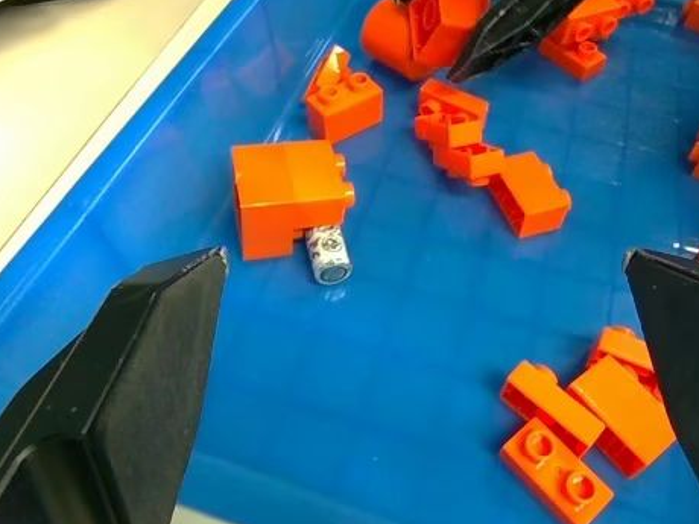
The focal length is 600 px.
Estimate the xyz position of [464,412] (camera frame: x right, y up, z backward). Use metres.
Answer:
(0.036, -0.047, -0.187)

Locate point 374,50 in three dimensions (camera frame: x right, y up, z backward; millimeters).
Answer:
(12, 98, -276)

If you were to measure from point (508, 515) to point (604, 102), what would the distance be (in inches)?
7.57

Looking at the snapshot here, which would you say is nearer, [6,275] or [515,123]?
[6,275]

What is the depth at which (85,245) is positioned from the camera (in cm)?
16.7

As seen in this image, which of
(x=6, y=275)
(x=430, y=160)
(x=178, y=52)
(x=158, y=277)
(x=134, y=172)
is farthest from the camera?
(x=178, y=52)

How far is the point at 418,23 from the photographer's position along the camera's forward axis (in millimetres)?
266

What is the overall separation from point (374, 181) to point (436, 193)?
2.6cm

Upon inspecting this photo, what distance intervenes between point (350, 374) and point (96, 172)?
0.10m

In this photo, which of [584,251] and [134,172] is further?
[584,251]

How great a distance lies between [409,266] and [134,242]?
9.3 centimetres

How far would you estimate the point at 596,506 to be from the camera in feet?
0.53

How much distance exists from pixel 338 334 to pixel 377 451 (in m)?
0.04

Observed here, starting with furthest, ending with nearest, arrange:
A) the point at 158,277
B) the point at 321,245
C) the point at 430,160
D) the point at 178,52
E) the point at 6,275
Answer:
the point at 178,52 > the point at 430,160 > the point at 321,245 > the point at 6,275 > the point at 158,277

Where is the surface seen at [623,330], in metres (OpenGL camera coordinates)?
(0.087, -0.022, -0.189)

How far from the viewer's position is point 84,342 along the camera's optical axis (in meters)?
0.07

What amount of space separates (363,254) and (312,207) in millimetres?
30

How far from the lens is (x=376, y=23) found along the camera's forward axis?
27.0 centimetres

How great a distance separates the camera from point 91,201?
0.546 ft

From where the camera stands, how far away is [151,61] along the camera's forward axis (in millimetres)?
296

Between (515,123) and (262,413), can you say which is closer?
(262,413)

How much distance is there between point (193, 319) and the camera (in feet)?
0.29

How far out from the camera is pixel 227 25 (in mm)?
214
